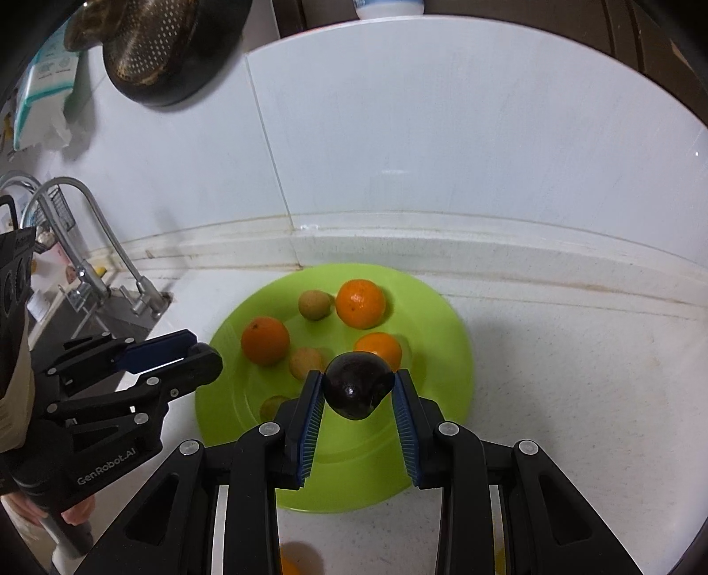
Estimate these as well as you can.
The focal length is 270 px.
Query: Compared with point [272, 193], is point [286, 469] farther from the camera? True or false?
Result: False.
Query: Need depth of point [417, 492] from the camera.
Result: 13.9 cm.
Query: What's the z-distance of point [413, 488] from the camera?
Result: 14.2 cm.
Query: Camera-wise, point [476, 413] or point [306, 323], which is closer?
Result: Point [476, 413].
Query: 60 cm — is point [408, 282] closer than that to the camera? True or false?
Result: True.
